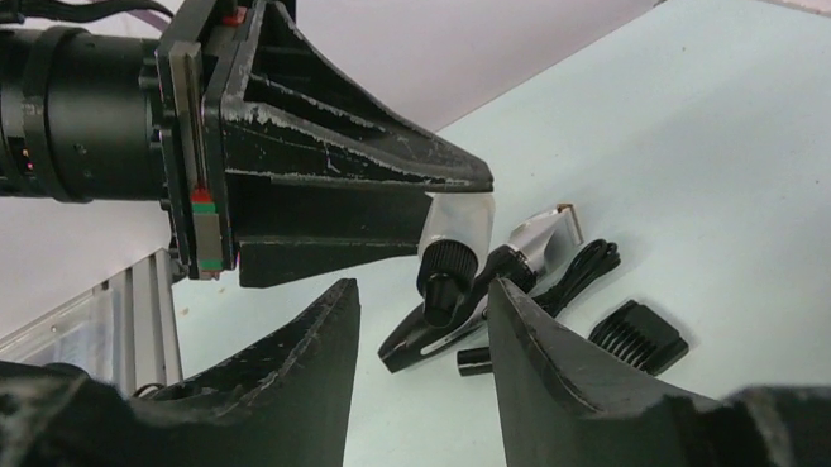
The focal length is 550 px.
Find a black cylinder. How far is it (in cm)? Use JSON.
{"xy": [19, 112], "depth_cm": 15.7}
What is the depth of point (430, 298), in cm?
15.2
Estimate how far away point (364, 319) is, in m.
0.450
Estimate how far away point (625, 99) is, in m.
0.544
